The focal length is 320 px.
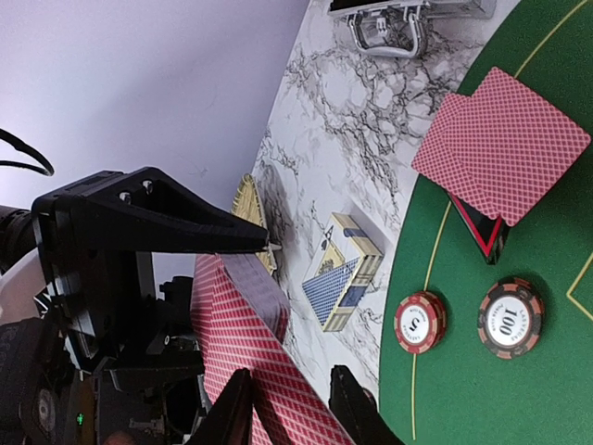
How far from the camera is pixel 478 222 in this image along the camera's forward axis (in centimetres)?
16.0

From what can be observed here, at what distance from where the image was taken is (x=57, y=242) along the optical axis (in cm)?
11.0

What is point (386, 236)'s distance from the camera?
0.249 meters

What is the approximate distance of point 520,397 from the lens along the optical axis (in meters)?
0.122

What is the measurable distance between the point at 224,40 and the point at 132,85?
0.178m

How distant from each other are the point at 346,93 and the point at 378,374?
280mm

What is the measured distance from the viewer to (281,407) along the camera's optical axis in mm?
77

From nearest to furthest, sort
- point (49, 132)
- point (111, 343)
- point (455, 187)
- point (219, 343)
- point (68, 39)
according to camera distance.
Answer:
point (219, 343) → point (111, 343) → point (455, 187) → point (68, 39) → point (49, 132)

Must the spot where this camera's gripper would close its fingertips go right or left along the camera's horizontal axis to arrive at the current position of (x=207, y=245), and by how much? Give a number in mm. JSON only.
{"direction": "left", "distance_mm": 33}

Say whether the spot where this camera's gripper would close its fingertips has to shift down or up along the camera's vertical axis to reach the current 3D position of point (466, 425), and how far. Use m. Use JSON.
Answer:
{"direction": "down", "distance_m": 0.075}

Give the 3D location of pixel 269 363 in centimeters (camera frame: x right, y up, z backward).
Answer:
(-0.6, -4.1, -8.5)

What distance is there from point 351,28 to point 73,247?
0.995 ft

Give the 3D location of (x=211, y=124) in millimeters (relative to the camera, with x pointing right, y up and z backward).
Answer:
(-143, 177, -564)

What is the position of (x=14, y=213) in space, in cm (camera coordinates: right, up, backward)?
(-16.8, 0.4, -14.5)

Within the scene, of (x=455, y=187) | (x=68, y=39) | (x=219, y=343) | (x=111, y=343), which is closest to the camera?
(x=219, y=343)

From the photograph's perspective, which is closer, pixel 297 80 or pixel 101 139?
pixel 297 80

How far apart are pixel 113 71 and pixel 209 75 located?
6.77 inches

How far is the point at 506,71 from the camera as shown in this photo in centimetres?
15.2

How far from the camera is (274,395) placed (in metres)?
0.080

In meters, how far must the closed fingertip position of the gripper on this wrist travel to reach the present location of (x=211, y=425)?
0.038

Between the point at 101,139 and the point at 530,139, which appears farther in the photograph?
the point at 101,139

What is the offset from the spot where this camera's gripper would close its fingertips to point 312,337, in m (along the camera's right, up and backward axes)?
(0.025, -0.076, -0.237)

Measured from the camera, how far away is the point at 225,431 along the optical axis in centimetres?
6.0

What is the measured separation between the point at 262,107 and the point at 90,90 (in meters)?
0.321

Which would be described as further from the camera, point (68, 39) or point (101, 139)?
point (101, 139)

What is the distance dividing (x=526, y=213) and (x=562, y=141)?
4.2cm

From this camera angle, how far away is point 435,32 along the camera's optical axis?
0.685 feet
